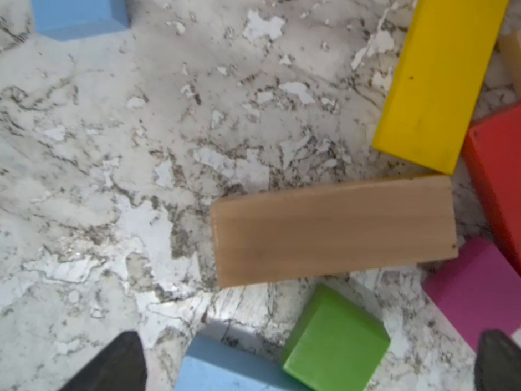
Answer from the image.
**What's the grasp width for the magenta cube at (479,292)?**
3.0 centimetres

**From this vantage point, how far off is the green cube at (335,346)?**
13.9 centimetres

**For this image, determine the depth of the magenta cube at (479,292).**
13.9 centimetres

